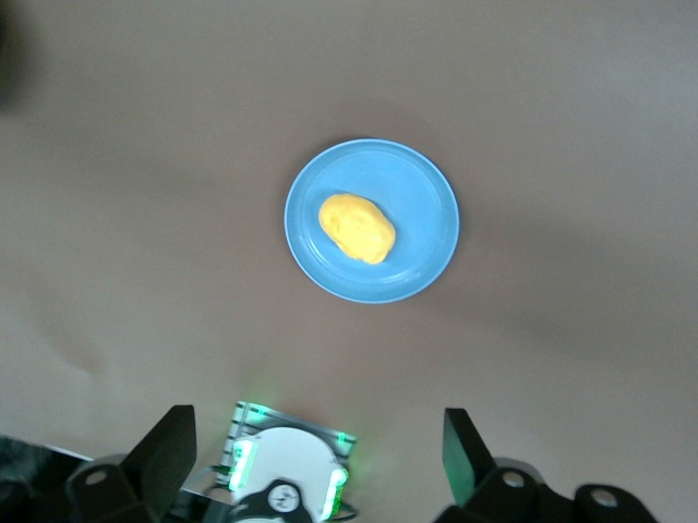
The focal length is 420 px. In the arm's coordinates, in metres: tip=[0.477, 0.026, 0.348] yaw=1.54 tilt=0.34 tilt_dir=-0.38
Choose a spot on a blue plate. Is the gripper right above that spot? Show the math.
Blue plate: at (384, 171)
Going straight down, the gripper lands at: (374, 189)
Offset right in the picture ≈ 0.010 m
Offset up in the picture ≈ 0.019 m
Picture right, in the arm's axes = (cos(yaw), sin(yaw)) = (cos(1.54), sin(1.54)) = (0.031, 1.000)
Picture up, in the arm's axes = (-sin(yaw), cos(yaw)) = (-1.000, 0.031)
Move = offset right × picture right + offset up × picture up = 0.010 × (0.031, 1.000) + 0.019 × (-1.000, 0.031) = (-0.019, 0.011) m
Target = tip + move = (0.477, 0.026) + (-0.019, 0.011) = (0.458, 0.037) m
Length of the move = √((-0.019)² + 0.011²) = 0.022 m
Lined up (within 0.02 m)? 0.022 ≥ 0.02, so no
